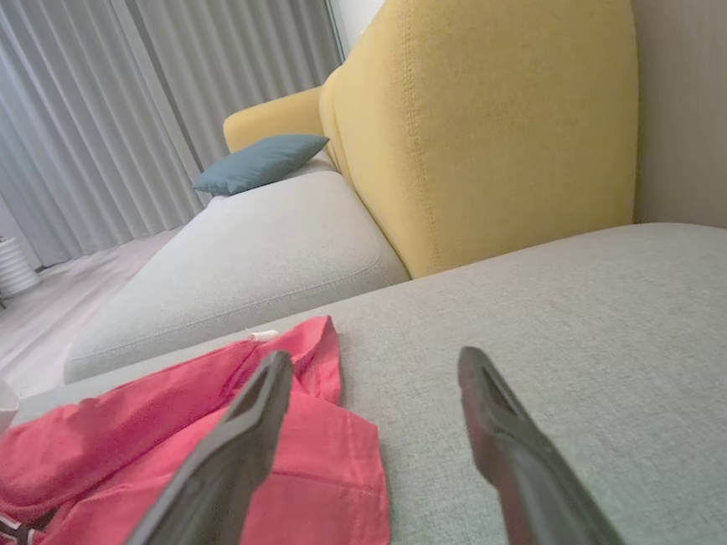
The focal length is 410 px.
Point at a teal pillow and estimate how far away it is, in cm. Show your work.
Position in the image: (262, 163)
Endpoints: (202, 191), (322, 135)
Apparent size = √((322 - 202)² + (191 - 135)²) = 132 px
Physical size ≈ 55.4 cm
Distance = focal length × physical size / apparent size = 410 × 55.4 / 132 = 172.1 cm
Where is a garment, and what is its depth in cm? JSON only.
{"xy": [84, 465], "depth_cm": 22.6}
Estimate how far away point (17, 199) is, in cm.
333.5
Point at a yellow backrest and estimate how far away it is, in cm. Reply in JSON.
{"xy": [478, 98], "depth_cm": 45.9}
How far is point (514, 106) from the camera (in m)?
0.464
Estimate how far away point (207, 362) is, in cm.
27.9
